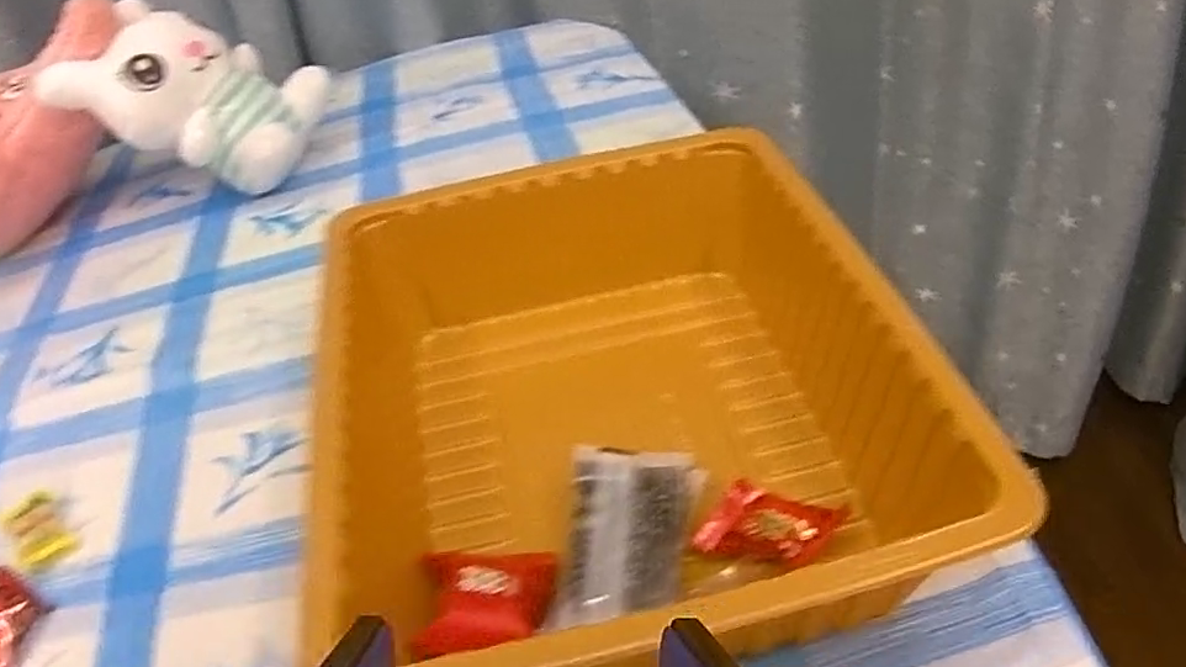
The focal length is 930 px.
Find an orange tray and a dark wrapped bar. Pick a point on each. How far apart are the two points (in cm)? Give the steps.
Orange tray: at (358, 368), depth ≈ 35.5 cm
Dark wrapped bar: at (629, 522), depth ≈ 31.2 cm
Difference in the image plane ≈ 11.4 cm
Depth difference = 35.5 − 31.2 = 4.3 cm
Total distance = √(difference in the image plane² + depth difference²) = √(11.4² + 4.3²) = 12.2 cm
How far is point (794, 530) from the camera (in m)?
0.302
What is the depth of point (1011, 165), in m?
1.004
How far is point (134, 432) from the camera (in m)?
0.437
